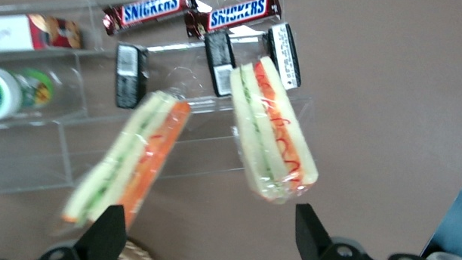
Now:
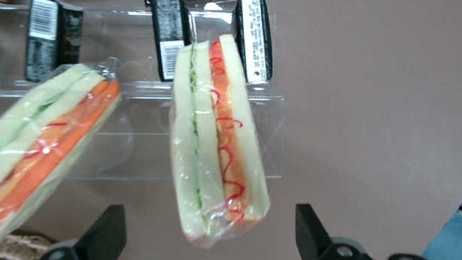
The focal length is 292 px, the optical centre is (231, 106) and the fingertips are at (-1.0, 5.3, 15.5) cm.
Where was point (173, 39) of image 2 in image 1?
[223, 64]
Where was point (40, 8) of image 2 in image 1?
[125, 54]
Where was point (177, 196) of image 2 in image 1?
[254, 174]
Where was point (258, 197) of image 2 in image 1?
[310, 169]
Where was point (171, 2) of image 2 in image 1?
[220, 37]
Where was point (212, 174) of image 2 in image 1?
[276, 157]
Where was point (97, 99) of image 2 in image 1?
[177, 116]
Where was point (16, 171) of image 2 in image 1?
[136, 171]
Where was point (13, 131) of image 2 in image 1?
[130, 144]
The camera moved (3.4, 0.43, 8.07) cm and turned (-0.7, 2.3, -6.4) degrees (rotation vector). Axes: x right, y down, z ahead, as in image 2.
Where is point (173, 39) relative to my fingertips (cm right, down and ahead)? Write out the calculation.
Same point in image 1: (223, 64)
Lens distortion: small
Corrected for the turn = (223, 64) rotated by (0.7, -2.3, 6.4) degrees = (216, 59)
Shift in x = 216 - 173 = 43 px
Pixels from centre = 216 - 231 = -15 px
Depth = (focal length × move right - pixels from centre × move ahead) / shift = (292 × 3.4 - (-15) × 8.07) / 43 = (992.8 - (-121.05)) / 43 = 1113.85 / 43 = 25.9 cm
Right of the camera = (x - centre x) × depth / focal length = (173 - 231) × 25.9 / 292 = -5.1 cm
Down from the camera = (y - centre y) × depth / focal length = (39 - 106) × 25.9 / 292 = -5.9 cm
Offset = (right, down, depth) - fingertips = (-5.1, -5.9, 25.9) - (-1.0, 5.3, 15.5) = (-4.1, -11.2, 10.4) cm
Between the fingers? no
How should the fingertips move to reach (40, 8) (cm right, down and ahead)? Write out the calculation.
Same point in image 1: (125, 54)
Lens distortion: small
Corrected for the turn = (125, 54) rotated by (0.7, -2.3, 6.4) degrees = (118, 37)
Shift in x = 118 - 40 = 78 px
Pixels from centre = 118 - 231 = -113 px
Depth = (focal length × move right - pixels from centre × move ahead) / shift = (292 × 3.4 - (-113) × 8.07) / 78 = (992.8 - (-911.91)) / 78 = 1904.71 / 78 = 24.4 cm
Right of the camera ≈ -16.2 cm
Down from the camera ≈ -8.3 cm
Offset = (right, down, depth) - fingertips = (-16.2, -8.3, 24.4) - (-1.0, 5.3, 15.5) = (-15.2, -13.6, 8.9) cm
Between the fingers? no
